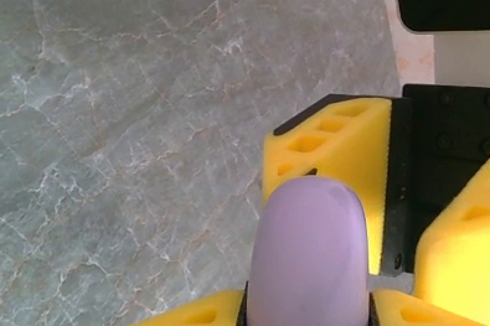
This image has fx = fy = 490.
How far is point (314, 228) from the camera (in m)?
0.079
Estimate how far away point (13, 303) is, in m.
0.201
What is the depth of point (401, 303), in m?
0.081
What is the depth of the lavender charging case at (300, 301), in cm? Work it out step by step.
Actual size ≈ 1.9 cm
Edges: (247, 300), (368, 304)
Size in the image = √((368 − 247)² + (304 − 300)²) = 121 px
Distance from the camera = focal length × actual size / size in the image = 490 × 1.9 / 121 = 7.7 cm
